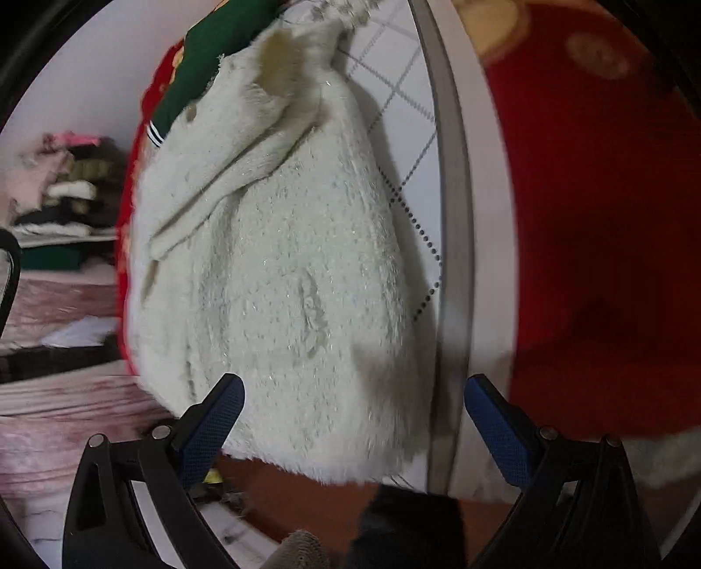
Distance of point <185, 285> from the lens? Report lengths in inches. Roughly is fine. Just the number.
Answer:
13
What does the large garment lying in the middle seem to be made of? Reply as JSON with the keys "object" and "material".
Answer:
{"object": "large garment in the middle", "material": "soft, fluffy fabric"}
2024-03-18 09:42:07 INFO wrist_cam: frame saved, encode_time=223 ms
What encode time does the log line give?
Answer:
223 ms
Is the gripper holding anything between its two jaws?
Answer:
No, the jaws are wide open and nothing is gripped between them.
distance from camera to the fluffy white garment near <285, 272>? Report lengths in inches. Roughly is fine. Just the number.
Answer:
8
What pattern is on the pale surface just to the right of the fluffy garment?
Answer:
It has dark dotted lines that cross to form a diamond or checked pattern.
